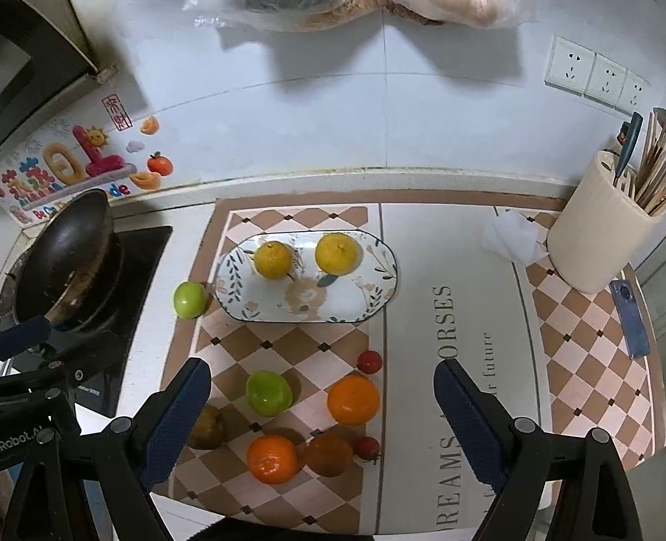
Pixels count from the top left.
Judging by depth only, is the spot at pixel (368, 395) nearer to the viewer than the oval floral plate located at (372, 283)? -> Yes.
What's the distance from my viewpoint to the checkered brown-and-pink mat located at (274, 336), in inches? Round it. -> 17 in.
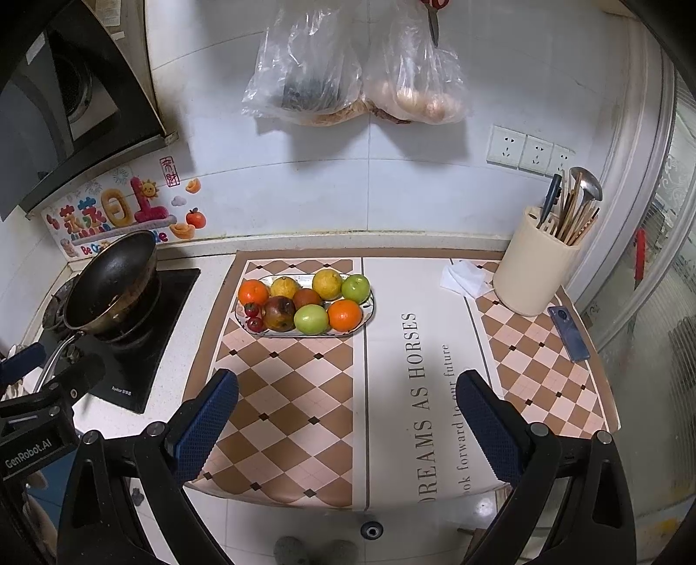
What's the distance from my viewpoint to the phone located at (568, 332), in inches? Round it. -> 18 in.
